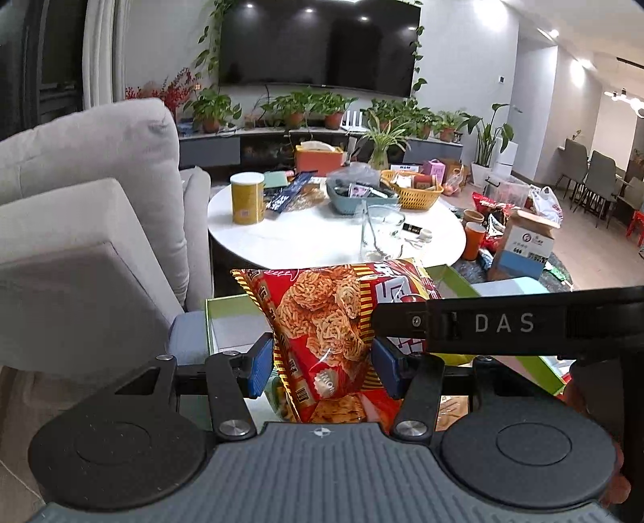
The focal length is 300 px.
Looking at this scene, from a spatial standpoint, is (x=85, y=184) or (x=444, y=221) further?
(x=444, y=221)

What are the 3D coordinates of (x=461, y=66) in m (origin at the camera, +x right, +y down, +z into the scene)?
(1.350, -1.951, 2.191)

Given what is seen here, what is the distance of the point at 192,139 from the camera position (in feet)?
5.907

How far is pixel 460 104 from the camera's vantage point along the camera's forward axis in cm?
241.5

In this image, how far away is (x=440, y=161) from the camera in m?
2.402

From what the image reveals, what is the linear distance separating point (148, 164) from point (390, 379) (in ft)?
1.057

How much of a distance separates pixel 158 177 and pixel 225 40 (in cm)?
204.5

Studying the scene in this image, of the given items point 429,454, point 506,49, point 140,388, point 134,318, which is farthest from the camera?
point 506,49

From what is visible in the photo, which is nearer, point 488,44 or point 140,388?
point 140,388

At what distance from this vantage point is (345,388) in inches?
5.65

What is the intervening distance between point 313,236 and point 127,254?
50.3 centimetres

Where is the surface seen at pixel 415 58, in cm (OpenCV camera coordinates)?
(80.8, -180.9, 203.2)

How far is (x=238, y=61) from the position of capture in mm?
1722

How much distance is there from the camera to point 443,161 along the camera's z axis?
239.6 centimetres

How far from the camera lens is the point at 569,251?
182.1 cm

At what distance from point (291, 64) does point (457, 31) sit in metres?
1.675

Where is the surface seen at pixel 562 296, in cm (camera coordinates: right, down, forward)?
(6.7, 0.7, 6.4)

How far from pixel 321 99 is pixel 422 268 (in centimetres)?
220.2

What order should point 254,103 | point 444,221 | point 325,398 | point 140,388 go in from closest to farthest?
1. point 140,388
2. point 325,398
3. point 444,221
4. point 254,103

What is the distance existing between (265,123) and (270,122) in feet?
0.123

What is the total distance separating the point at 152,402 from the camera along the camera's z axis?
0.064 metres

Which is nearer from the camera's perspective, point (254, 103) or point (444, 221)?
point (444, 221)

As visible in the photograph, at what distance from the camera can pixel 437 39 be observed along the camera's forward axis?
1.978 m
